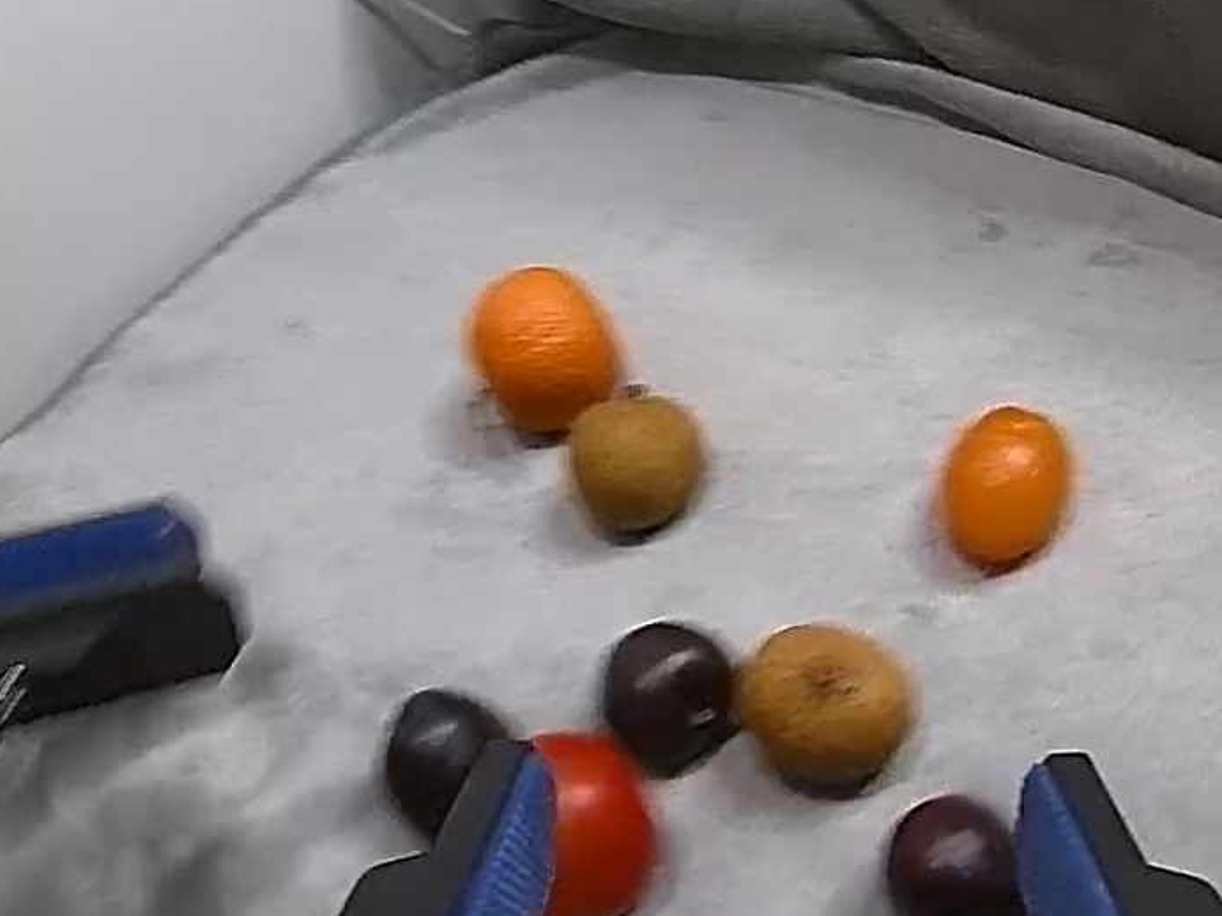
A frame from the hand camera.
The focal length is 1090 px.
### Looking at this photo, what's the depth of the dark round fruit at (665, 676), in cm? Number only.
17.5

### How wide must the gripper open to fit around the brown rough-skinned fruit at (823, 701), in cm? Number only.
2.7

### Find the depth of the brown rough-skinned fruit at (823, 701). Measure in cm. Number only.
16.2

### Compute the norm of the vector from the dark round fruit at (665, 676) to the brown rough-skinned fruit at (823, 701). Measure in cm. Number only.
2.8

